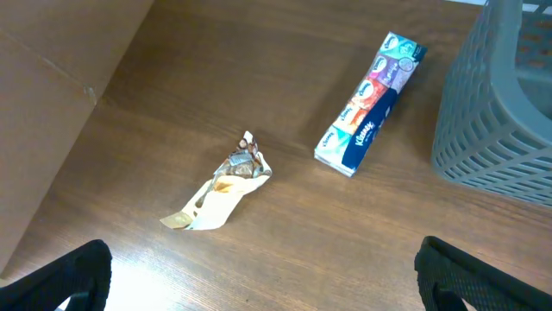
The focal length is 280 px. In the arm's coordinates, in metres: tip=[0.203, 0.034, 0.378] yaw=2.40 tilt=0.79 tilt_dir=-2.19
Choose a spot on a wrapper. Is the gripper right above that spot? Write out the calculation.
Wrapper: pixel (244, 172)
Where the gripper would land: (304, 252)
Offset right in the picture ≈ -0.091 m
Offset up in the picture ≈ 0.121 m
Picture right, in the arm's axes = (cos(yaw), sin(yaw)) = (cos(2.40), sin(2.40)) = (-0.737, 0.675)
Picture up, in the arm's axes = (-sin(yaw), cos(yaw)) = (-0.675, -0.737)
Move = offset right × picture right + offset up × picture up = -0.091 × (-0.737, 0.675) + 0.121 × (-0.675, -0.737) = (-0.015, -0.151) m
New position = tip + move = (0.203, 0.034) + (-0.015, -0.151) = (0.188, -0.117) m
Length of the move = √((-0.015)² + (-0.151)²) = 0.152 m
Lined up (within 0.02 m)? 0.152 ≥ 0.02, so no
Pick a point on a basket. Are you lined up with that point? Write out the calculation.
Basket: pixel (492, 155)
Where the gripper would land: (304, 252)
Offset right in the picture ≈ 0.203 m
Offset up in the picture ≈ 0.098 m
Picture right, in the arm's axes = (cos(yaw), sin(yaw)) = (cos(2.40), sin(2.40)) = (-0.737, 0.675)
Picture up, in the arm's axes = (-sin(yaw), cos(yaw)) = (-0.675, -0.737)
Move = offset right × picture right + offset up × picture up = 0.203 × (-0.737, 0.675) + 0.098 × (-0.675, -0.737) = (-0.216, 0.065) m
New position = tip + move = (0.203, 0.034) + (-0.216, 0.065) = (-0.013, 0.099) m
Length of the move = √((-0.216)² + 0.065²) = 0.226 m
Lined up (within 0.02 m)? 0.226 ≥ 0.02, so no
